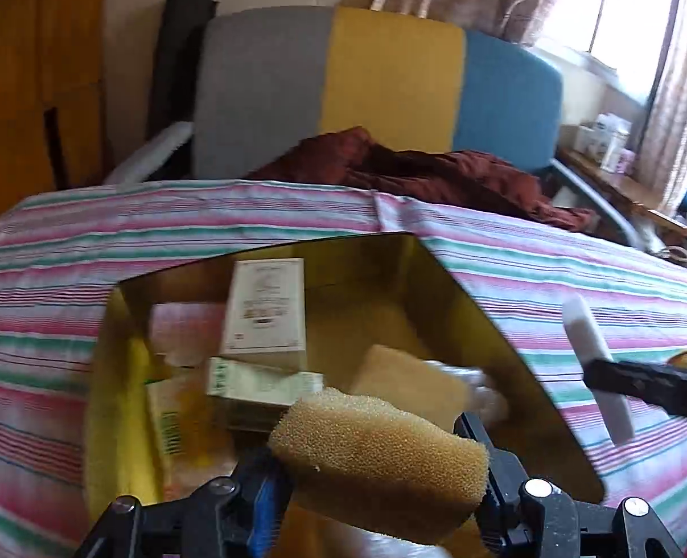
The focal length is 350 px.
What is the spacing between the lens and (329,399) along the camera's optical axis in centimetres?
9.3

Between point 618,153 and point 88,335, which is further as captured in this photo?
point 618,153

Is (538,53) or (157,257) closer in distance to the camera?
(157,257)

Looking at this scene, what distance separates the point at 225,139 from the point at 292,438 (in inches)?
40.60

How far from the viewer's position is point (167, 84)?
88.8 centimetres

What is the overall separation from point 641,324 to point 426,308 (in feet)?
1.159

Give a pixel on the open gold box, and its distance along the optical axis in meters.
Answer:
[456,331], 0.279 meters

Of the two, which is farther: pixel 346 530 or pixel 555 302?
pixel 555 302

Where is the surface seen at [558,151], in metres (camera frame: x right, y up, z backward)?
(0.864, 0.564, -1.187)

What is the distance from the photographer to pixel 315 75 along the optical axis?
34.24 inches

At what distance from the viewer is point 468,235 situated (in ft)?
1.490

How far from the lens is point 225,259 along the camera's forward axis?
0.284 meters

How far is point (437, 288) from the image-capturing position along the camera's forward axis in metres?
0.299

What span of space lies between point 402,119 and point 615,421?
0.952m

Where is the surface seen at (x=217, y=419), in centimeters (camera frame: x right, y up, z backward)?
(-7.7, -8.1, -18.6)

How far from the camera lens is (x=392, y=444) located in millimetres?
79

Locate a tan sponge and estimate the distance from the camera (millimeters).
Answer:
[380,465], 76 millimeters

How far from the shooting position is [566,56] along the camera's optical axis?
1.034 m

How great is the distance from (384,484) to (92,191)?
672mm
